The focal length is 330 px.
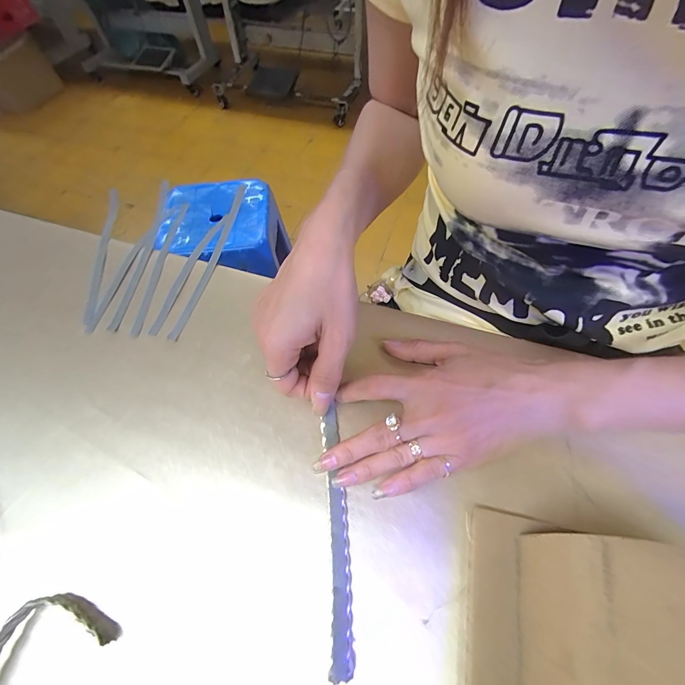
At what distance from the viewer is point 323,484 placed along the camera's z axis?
0.23 meters

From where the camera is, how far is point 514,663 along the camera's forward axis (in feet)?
0.57

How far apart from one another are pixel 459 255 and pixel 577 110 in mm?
149

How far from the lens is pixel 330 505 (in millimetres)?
220

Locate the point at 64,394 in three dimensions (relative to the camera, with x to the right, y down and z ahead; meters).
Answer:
(-0.222, 0.041, 0.266)

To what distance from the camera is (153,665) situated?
0.616 ft

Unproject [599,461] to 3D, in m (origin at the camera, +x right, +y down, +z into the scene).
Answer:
(0.178, 0.082, 0.230)

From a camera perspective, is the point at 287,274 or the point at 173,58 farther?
the point at 173,58

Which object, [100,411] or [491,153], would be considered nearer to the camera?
[491,153]

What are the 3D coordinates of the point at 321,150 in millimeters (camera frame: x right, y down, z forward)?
(-111, -1036, 1798)

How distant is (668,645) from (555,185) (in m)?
0.19

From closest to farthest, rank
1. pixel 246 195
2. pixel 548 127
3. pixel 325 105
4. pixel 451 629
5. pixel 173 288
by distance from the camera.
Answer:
1. pixel 548 127
2. pixel 451 629
3. pixel 173 288
4. pixel 246 195
5. pixel 325 105

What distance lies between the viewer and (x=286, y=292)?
217 mm

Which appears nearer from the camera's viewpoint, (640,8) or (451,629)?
(640,8)

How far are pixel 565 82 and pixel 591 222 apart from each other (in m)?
0.07

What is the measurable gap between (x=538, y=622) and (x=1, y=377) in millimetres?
406

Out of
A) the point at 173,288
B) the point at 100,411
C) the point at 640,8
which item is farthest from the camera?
the point at 173,288

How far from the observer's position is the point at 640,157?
14.5 centimetres

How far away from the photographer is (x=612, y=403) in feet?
0.65

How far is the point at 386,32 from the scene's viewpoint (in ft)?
0.77

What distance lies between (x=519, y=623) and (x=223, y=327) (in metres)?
0.29

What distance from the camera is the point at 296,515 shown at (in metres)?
0.22
